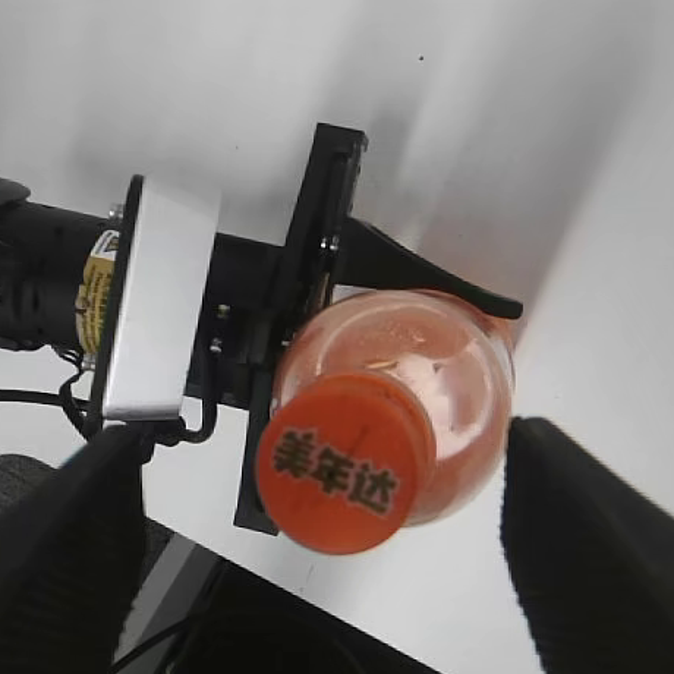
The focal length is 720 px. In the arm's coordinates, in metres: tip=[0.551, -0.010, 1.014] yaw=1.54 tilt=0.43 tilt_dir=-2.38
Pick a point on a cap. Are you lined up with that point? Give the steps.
Cap: pixel (345, 469)
Where the gripper would land: (330, 470)
Offset right in the picture ≈ 0.002 m
Offset up in the picture ≈ 0.000 m
Picture right, in the arm's axes = (cos(yaw), sin(yaw)) = (cos(1.54), sin(1.54)) = (0.031, 1.000)
Picture up, in the arm's axes = (-sin(yaw), cos(yaw)) = (-1.000, 0.031)
Move = offset right * picture right + offset up * picture up = 0.002 * (0.031, 1.000) + 0.000 * (-1.000, 0.031) = (0.000, 0.002) m
Target = tip + move = (0.551, -0.010) + (0.000, 0.002) = (0.551, -0.008) m
Length of the move = sqrt(0.000^2 + 0.002^2) = 0.002 m
Lined up (within 0.02 m)? 0.002 < 0.02, so yes
